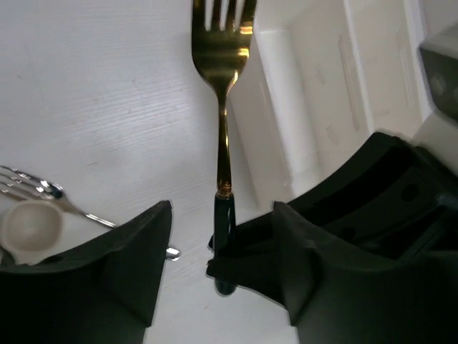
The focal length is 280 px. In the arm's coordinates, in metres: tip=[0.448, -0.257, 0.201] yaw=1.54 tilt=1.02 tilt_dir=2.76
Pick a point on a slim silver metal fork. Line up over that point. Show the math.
Slim silver metal fork: pixel (21, 185)
Going straight down, the gripper lands at: (220, 206)
Error right in the image ≈ -0.110 m
Error up in the image ≈ 0.012 m
Image right, in the arm's axes = (cos(yaw), sin(yaw)) = (cos(1.54), sin(1.54)) = (0.031, 1.000)
Image up, in the arm's axes = (-sin(yaw), cos(yaw)) = (-1.000, 0.031)
Move = error right × image right + error up × image up = -0.110 × (0.031, 1.000) + 0.012 × (-1.000, 0.031) = (-0.015, -0.110) m
New position = tip + move = (0.448, -0.257) + (-0.015, -0.110) = (0.433, -0.367) m
Length of the move = √((-0.015)² + (-0.110)²) = 0.111 m
Lined up to begin with (within 0.02 m)? 0.111 ≥ 0.02, so no
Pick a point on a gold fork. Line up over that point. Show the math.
Gold fork: pixel (220, 50)
Going straight down, the gripper lands at: (220, 206)
Error right in the image ≈ -0.014 m
Error up in the image ≈ 0.070 m
Image right, in the arm's axes = (cos(yaw), sin(yaw)) = (cos(1.54), sin(1.54)) = (0.031, 1.000)
Image up, in the arm's axes = (-sin(yaw), cos(yaw)) = (-1.000, 0.031)
Move = error right × image right + error up × image up = -0.014 × (0.031, 1.000) + 0.070 × (-1.000, 0.031) = (-0.070, -0.012) m
New position = tip + move = (0.448, -0.257) + (-0.070, -0.012) = (0.378, -0.269) m
Length of the move = √((-0.070)² + (-0.012)²) = 0.071 m
Lined up to begin with (within 0.02 m)? 0.071 ≥ 0.02, so no
